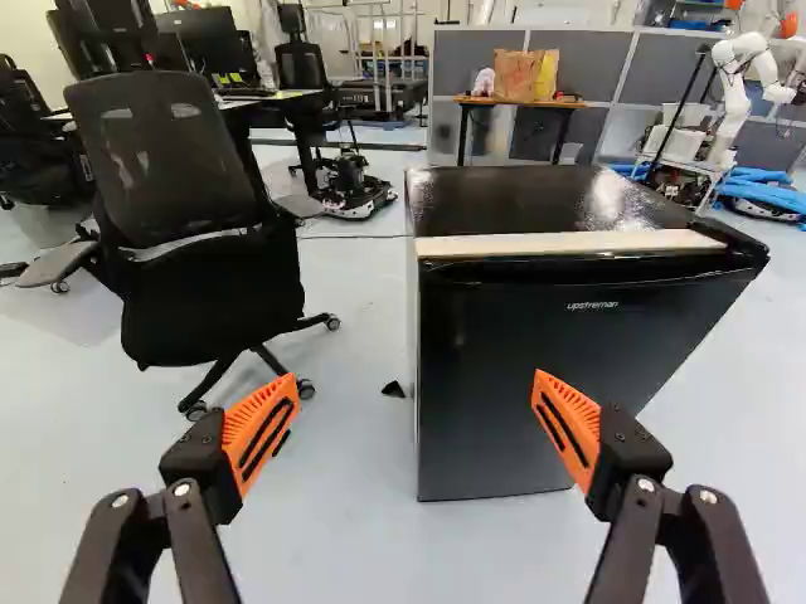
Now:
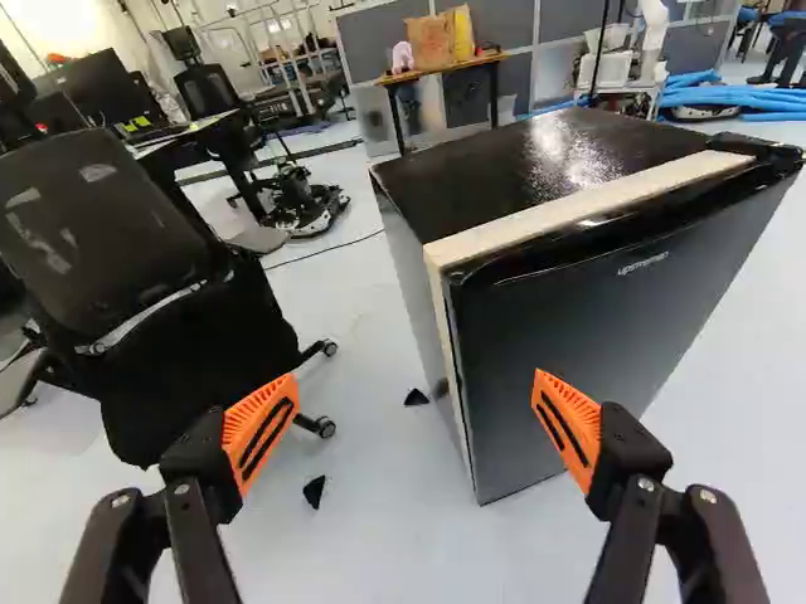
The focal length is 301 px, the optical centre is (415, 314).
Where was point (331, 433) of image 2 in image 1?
[309, 397]
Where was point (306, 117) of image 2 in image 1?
[383, 114]
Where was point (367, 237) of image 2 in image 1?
[398, 235]
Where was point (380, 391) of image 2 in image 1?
[365, 375]
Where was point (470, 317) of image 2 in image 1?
[434, 305]
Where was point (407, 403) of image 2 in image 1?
[384, 392]
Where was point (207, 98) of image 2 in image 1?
[298, 73]
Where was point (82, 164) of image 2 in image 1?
[174, 100]
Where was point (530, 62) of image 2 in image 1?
[605, 118]
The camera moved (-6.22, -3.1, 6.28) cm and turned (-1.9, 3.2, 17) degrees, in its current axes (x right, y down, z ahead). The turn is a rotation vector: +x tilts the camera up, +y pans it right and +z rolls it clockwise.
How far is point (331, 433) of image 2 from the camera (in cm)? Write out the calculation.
Same point in image 1: (309, 397)
Lens distortion: small
Without the rotation = (309, 397) rotated by (1.9, -3.2, -17) degrees = (319, 418)
Shift in y = 418 − 433 = -15 px
Pixels from centre = 418 − 314 = 104 px
Depth = (focal length × move down − pixels from centre × move ahead) ÷ shift = (301 × (-3.1) − 104 × 6.28) ÷ (-15) = (-933.1 − 653.12) ÷ (-15) = -1586.22 ÷ (-15) = 105.7 cm
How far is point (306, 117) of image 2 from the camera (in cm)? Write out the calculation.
Same point in image 1: (383, 114)
Lens distortion: small
Without the rotation = (383, 114) rotated by (1.9, -3.2, -17) degrees = (304, 118)
Shift in x = 304 − 306 = -2 px, too small to triangulate
Depth ≈ 507.7 cm
